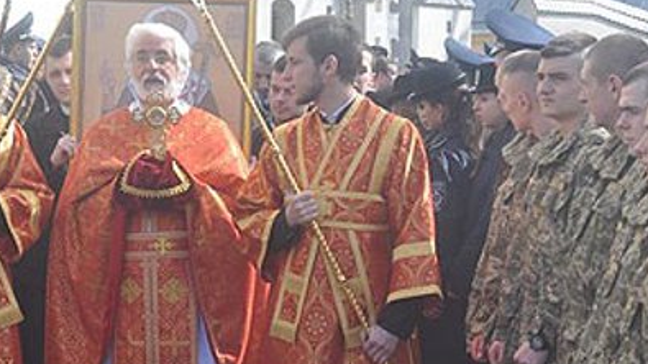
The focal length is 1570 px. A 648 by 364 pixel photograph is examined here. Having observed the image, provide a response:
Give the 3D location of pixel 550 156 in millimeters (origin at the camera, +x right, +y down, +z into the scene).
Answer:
(777, -86, 5459)

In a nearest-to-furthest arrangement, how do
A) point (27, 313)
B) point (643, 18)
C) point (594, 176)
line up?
point (594, 176)
point (27, 313)
point (643, 18)

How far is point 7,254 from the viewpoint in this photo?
5.72 m

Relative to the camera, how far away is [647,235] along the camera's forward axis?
431 cm

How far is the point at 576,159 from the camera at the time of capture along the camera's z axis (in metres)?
5.28

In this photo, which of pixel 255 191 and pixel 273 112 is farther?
pixel 273 112

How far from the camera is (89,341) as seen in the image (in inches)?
223

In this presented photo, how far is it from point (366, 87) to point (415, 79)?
6.06ft

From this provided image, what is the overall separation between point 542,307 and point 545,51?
97 centimetres

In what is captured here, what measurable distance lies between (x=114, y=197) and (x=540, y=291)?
1540mm

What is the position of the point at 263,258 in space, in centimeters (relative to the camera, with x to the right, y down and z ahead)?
(-21, 26, 542)

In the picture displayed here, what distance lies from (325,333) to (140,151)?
1.00 m

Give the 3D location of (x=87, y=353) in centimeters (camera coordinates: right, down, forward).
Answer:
(-86, 62, 566)

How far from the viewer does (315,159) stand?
5.37 meters

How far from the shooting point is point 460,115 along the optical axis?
24.1 feet

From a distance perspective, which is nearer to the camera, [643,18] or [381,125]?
[381,125]

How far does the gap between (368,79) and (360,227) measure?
13.1ft

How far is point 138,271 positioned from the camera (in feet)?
18.4

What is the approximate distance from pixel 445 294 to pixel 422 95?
951 millimetres

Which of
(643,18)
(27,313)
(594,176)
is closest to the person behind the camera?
(594,176)

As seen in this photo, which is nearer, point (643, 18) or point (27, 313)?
point (27, 313)

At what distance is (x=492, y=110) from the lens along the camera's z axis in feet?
23.1

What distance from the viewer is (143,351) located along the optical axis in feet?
18.4
